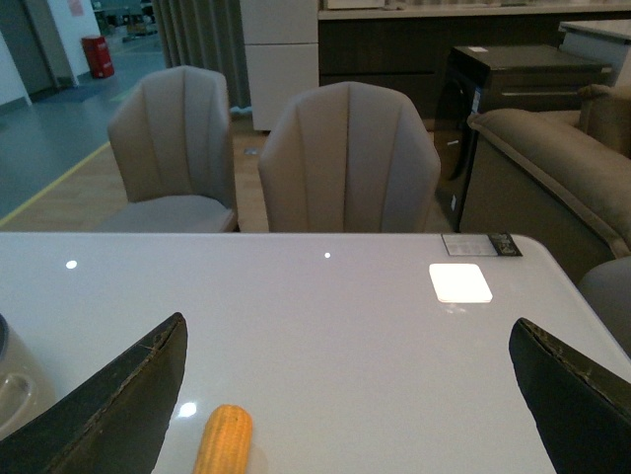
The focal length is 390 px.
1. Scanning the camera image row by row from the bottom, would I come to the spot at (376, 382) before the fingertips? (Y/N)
Y
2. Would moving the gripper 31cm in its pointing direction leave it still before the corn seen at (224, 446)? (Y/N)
N
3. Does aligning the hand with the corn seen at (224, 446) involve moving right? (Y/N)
N
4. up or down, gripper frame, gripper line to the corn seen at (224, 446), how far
down: 29.1cm
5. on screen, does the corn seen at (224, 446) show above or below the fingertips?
below
